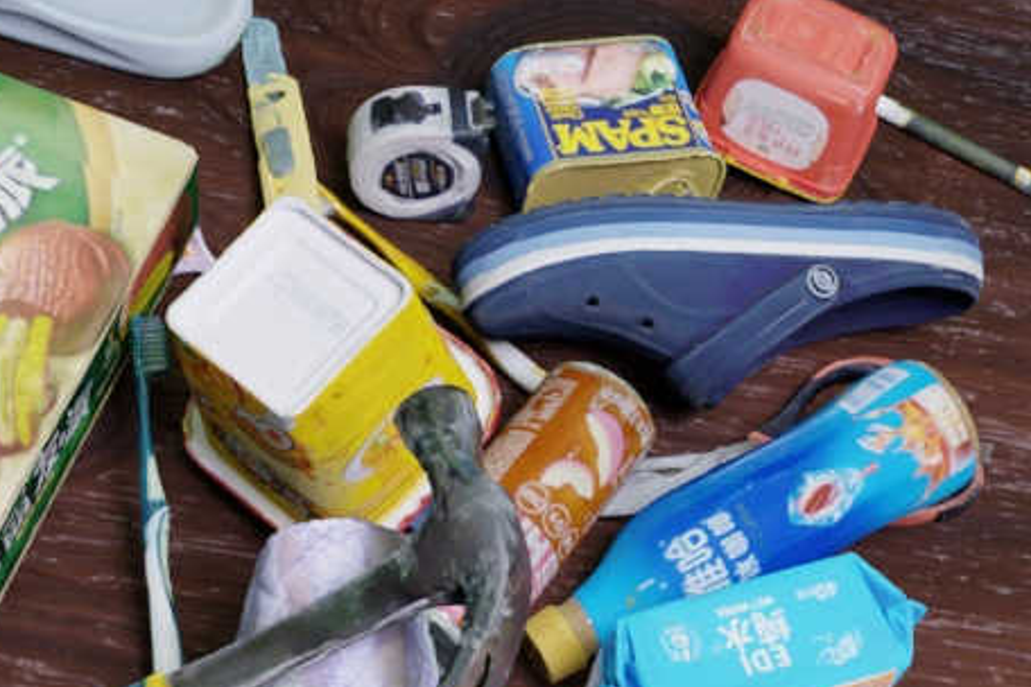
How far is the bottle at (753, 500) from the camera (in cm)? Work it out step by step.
Opposite edges: (525, 627), (978, 434)
Actual size across the view ≈ 21.6 cm
Apparent size = √((978 − 525)² + (627 − 434)²) = 492 px
Focal length ≈ 2070 px
Depth = focal length × actual size ÷ apparent size = 2070 × 21.6 ÷ 492 = 90.9 cm
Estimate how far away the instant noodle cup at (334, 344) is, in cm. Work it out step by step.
Opposite edges: (183, 291), (425, 502)
Actual size across the view ≈ 13.4 cm
Apparent size = √((425 − 183)² + (502 − 291)²) = 321 px
Depth = focal length × actual size ÷ apparent size = 2070 × 13.4 ÷ 321 = 86.4 cm
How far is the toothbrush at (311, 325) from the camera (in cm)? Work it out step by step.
Opposite edges: (233, 382), (366, 249)
Actual size across the view ≈ 8.6 cm
Apparent size = √((366 − 233)² + (382 − 249)²) = 188 px
Depth = focal length × actual size ÷ apparent size = 2070 × 8.6 ÷ 188 = 94.7 cm
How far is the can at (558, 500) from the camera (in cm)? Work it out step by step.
Opposite edges: (655, 430), (529, 606)
Actual size across the view ≈ 9.3 cm
Apparent size = √((655 − 529)² + (606 − 430)²) = 216 px
Depth = focal length × actual size ÷ apparent size = 2070 × 9.3 ÷ 216 = 89.1 cm
